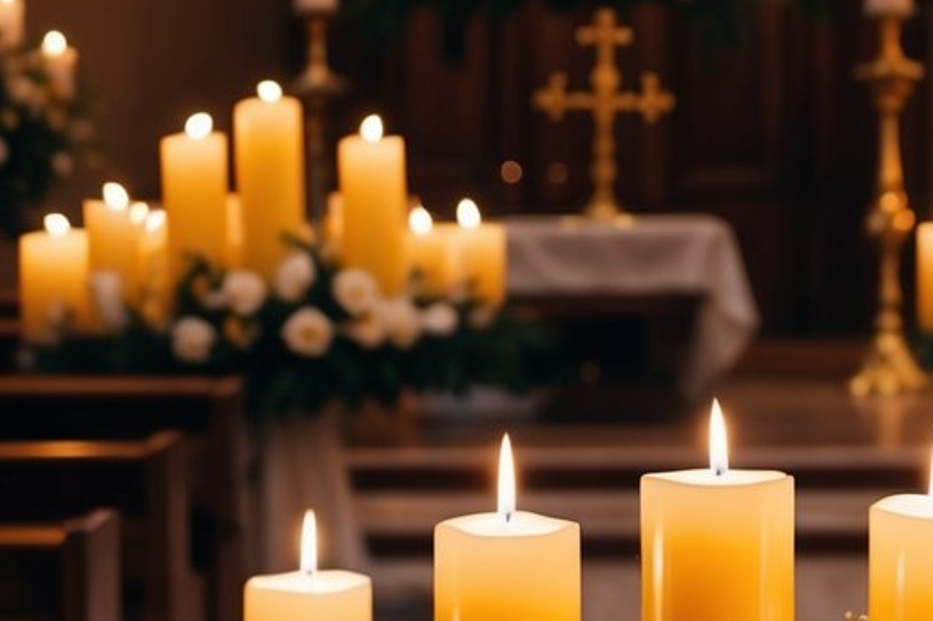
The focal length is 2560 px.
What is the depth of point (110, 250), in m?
5.254
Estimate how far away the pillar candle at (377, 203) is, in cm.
524.6
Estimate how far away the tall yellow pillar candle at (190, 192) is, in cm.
515.2
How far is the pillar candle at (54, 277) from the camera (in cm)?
527.3
